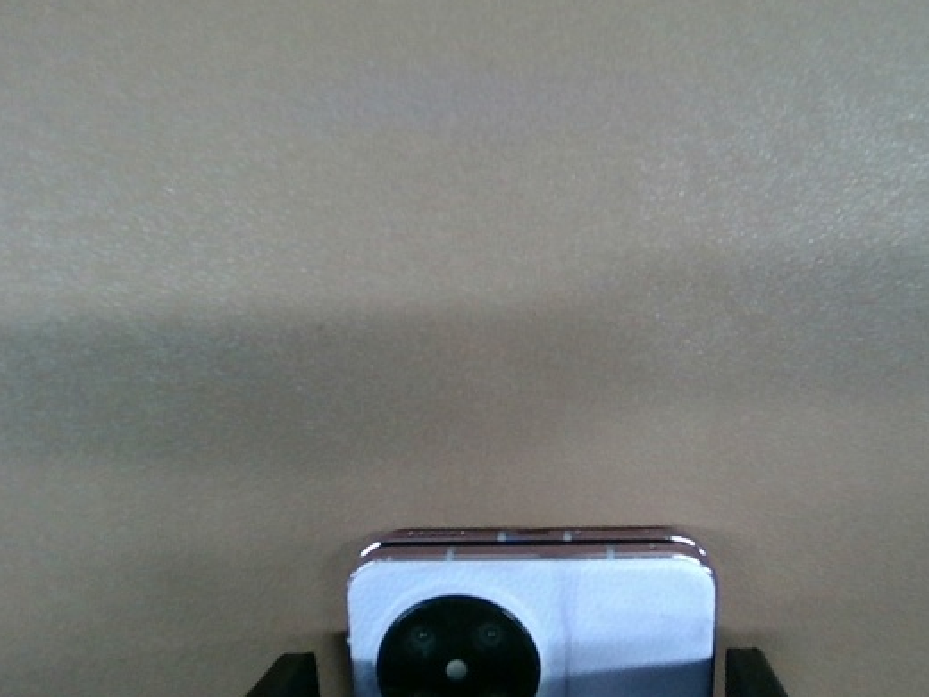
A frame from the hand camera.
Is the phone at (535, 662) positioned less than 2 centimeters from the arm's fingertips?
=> no
